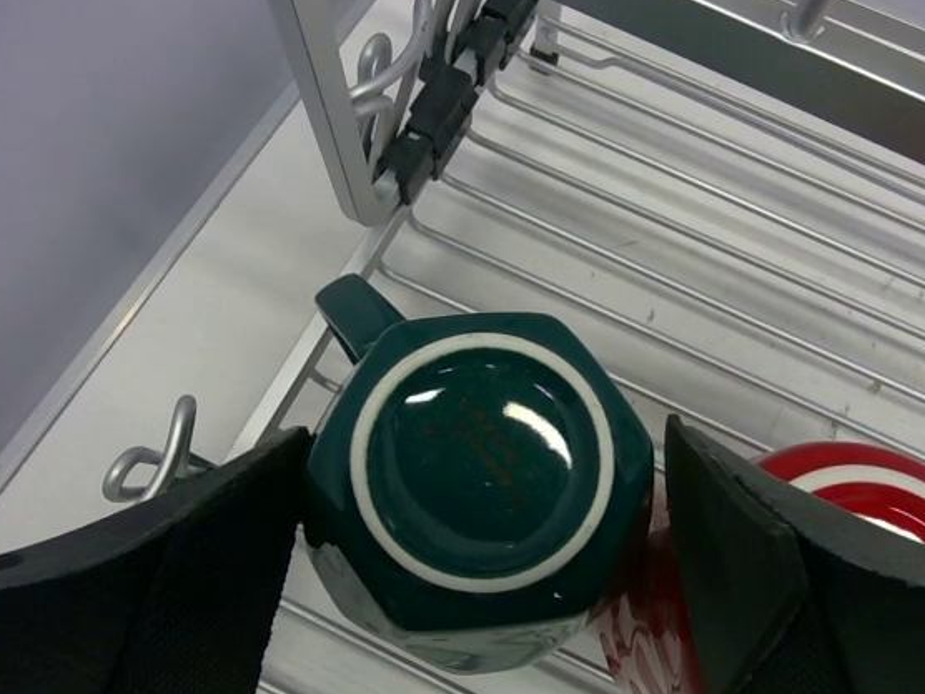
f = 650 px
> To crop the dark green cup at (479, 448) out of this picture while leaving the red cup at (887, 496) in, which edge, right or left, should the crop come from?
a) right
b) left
b)
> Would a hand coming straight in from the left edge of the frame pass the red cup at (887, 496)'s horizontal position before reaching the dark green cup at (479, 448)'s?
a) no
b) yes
a)
